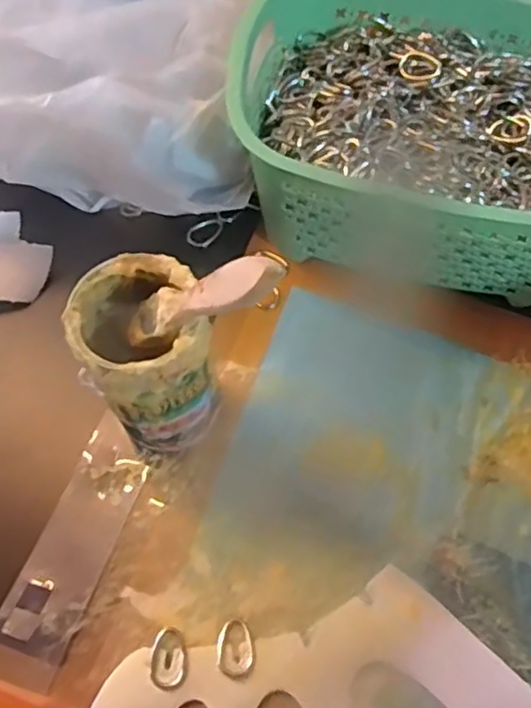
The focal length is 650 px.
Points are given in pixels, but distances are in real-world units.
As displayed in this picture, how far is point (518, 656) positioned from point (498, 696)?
2.5cm

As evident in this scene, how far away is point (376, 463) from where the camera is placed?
0.40 m

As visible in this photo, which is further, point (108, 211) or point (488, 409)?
point (108, 211)

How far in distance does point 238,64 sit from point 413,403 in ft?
0.78

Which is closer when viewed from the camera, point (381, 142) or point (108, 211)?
point (381, 142)

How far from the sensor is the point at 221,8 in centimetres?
45.3

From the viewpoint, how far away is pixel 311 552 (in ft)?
1.25

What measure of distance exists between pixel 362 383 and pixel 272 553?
0.12 m

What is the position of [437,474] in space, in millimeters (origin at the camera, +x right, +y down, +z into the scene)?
(108, 75, 400)

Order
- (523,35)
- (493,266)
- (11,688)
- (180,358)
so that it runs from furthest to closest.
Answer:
(523,35)
(493,266)
(11,688)
(180,358)

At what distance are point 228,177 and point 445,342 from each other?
0.621 feet

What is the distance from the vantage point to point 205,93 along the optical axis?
416 mm

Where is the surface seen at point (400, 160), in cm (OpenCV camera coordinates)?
(8.6, -12.4, 40.6)

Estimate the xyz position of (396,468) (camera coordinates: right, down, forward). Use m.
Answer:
(0.082, 0.071, 0.401)

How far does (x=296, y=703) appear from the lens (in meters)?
0.35

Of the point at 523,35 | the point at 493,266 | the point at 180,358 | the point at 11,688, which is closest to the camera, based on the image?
the point at 180,358

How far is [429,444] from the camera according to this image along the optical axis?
40.8cm

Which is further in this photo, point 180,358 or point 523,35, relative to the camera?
point 523,35

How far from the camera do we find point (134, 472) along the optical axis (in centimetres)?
40.7

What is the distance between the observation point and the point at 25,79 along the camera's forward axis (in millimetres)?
432

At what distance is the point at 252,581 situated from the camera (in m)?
0.38

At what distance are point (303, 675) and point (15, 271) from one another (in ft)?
1.05

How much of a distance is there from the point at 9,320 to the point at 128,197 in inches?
4.67
